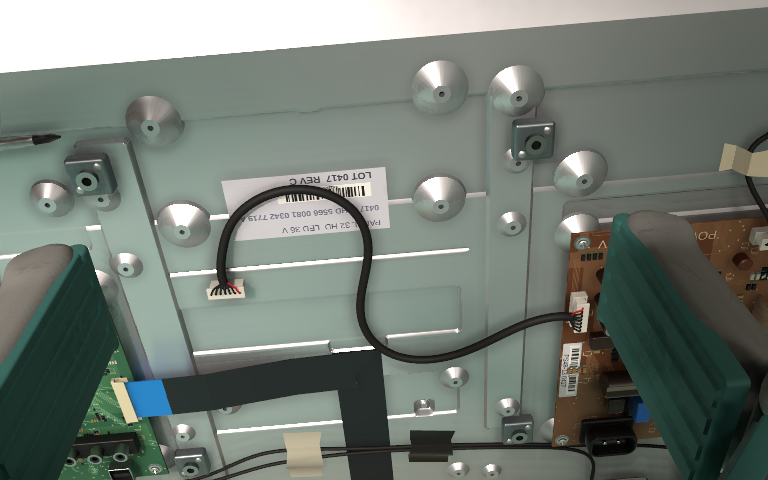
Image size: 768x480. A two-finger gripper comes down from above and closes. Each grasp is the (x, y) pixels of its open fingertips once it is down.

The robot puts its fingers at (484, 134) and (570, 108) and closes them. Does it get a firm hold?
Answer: Yes

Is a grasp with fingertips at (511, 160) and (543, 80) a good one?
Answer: No

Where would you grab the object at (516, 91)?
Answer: [[478, 133], [575, 112]]

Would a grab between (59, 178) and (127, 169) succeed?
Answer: Yes

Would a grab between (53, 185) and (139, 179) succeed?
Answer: Yes

